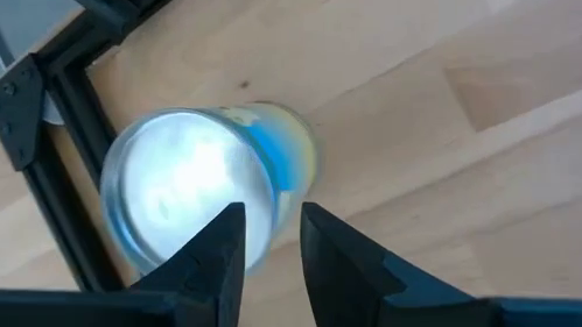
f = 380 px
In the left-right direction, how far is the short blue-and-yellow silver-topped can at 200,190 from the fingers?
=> Close to 0.023 m to the left.
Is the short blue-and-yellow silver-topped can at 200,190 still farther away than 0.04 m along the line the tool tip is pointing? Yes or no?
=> no
